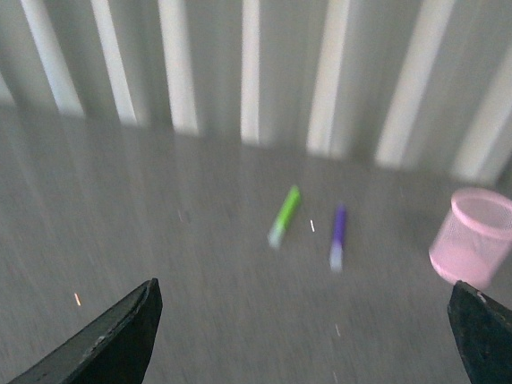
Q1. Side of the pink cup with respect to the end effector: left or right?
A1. right

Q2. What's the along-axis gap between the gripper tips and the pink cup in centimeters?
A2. 28.3

